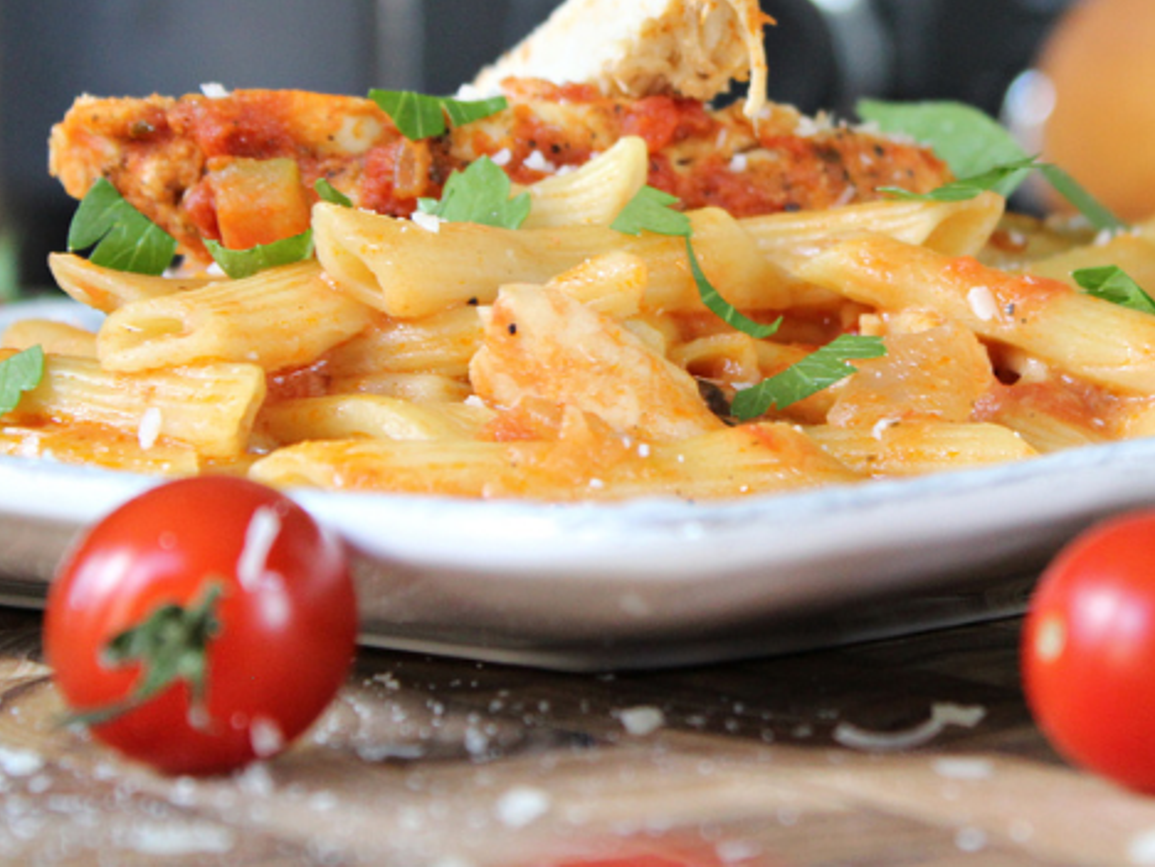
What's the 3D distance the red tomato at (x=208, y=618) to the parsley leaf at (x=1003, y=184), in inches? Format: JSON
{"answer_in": 6}

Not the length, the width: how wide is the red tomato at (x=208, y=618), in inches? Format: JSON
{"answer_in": 1}

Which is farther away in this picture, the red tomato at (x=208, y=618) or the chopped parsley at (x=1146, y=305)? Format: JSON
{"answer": "chopped parsley"}

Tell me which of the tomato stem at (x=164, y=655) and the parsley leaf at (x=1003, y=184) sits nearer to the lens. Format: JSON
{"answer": "tomato stem"}

